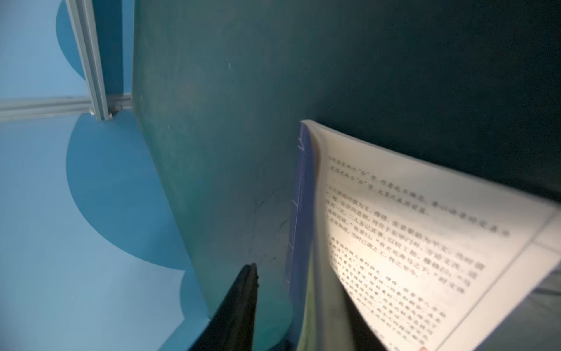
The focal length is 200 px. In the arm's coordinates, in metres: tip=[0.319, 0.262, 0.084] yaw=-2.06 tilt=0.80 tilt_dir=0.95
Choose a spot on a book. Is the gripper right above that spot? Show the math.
Book: pixel (437, 245)
Going straight down, the gripper lands at: (350, 220)
Gap right in the picture ≈ 0.049 m
Gap up in the picture ≈ 0.009 m (measured in the arm's xy plane; from this camera angle, the point appears below the landing spot)
Picture right, in the arm's axes = (cos(yaw), sin(yaw)) = (cos(-2.06), sin(-2.06)) = (-0.470, -0.883)
Picture up, in the arm's axes = (-sin(yaw), cos(yaw)) = (0.883, -0.470)
Move = gap right × picture right + gap up × picture up = 0.049 × (-0.470, -0.883) + 0.009 × (0.883, -0.470) = (-0.015, -0.047) m
Target = tip + move = (0.319, 0.262) + (-0.015, -0.047) = (0.304, 0.215) m
Length of the move = √((-0.015)² + (-0.047)²) = 0.049 m
Lined up (within 0.02 m)? 0.049 ≥ 0.02, so no
